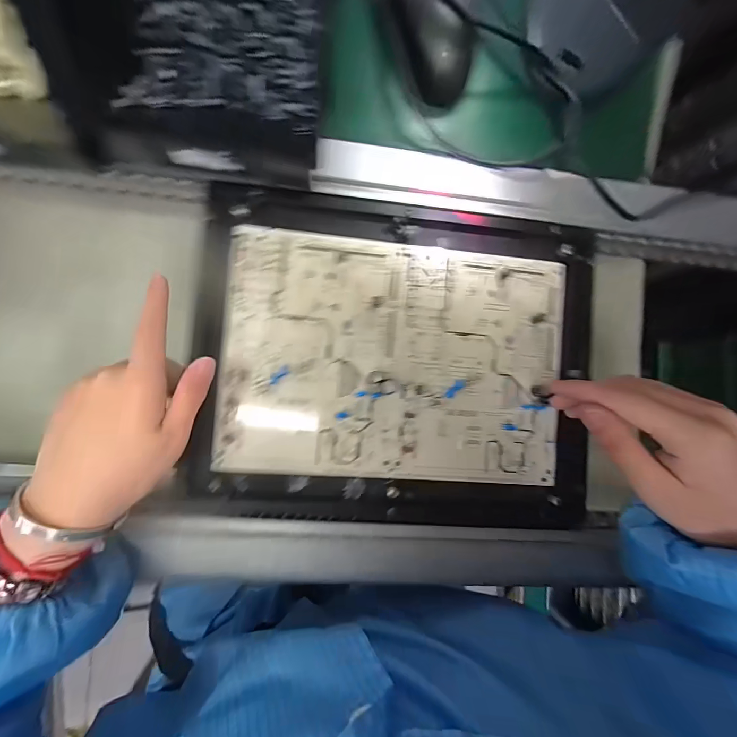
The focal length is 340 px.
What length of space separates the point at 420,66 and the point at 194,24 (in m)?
0.175

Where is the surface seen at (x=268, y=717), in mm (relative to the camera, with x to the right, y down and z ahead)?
(-57, 199, 197)

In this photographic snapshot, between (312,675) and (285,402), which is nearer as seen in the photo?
(312,675)

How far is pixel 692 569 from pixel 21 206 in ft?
2.125

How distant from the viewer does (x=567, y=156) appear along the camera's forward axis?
0.296 metres

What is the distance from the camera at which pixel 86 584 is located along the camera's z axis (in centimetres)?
21.4

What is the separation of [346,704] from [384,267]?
0.964ft

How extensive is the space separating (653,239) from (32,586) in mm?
519

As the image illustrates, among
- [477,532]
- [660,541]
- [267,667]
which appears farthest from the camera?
[477,532]

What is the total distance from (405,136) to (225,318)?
21.6 centimetres

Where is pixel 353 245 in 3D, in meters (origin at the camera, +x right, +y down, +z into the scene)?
(-0.013, -0.104, 0.292)

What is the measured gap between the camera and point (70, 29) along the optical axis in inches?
7.75

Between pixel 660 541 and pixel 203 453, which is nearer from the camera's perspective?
pixel 660 541

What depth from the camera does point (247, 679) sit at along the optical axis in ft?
0.741

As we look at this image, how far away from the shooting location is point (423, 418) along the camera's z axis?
11.59 inches

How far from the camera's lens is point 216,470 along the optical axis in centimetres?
27.2

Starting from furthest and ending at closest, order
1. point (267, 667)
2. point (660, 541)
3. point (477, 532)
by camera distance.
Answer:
point (477, 532), point (267, 667), point (660, 541)

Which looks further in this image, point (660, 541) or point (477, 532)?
point (477, 532)

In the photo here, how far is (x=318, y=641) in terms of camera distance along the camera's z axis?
24.3 centimetres

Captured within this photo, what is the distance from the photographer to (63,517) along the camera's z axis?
0.595ft

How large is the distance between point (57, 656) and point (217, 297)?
235 millimetres

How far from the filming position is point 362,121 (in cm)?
29.3

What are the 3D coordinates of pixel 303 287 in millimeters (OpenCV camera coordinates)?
(-53, -67, 286)
